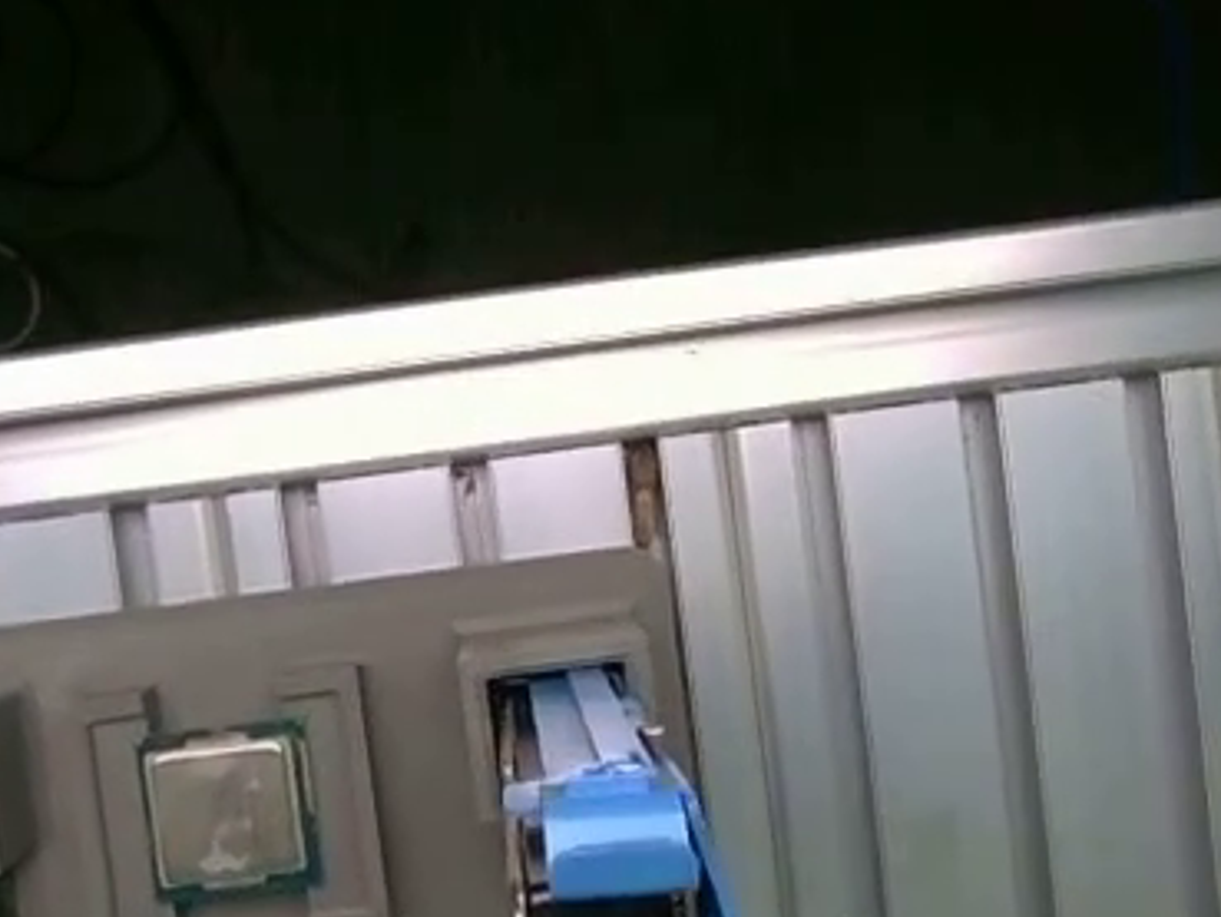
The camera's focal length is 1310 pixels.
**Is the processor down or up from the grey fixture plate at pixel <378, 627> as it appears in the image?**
down

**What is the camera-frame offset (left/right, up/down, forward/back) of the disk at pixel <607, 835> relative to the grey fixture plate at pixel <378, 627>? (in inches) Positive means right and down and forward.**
[+1.8, +0.3, -5.8]

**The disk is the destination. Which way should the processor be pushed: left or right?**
right

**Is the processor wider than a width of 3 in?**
no

